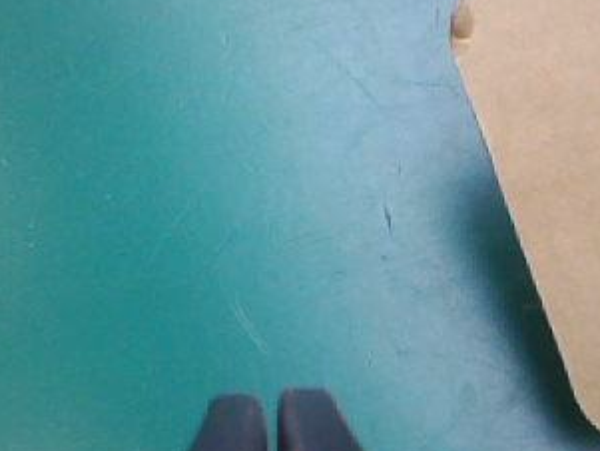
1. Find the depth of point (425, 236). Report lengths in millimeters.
305
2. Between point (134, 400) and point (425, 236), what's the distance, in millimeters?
103
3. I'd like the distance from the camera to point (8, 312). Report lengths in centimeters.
31.4
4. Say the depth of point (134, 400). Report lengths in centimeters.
30.1
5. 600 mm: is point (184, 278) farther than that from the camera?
no
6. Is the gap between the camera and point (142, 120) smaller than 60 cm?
yes
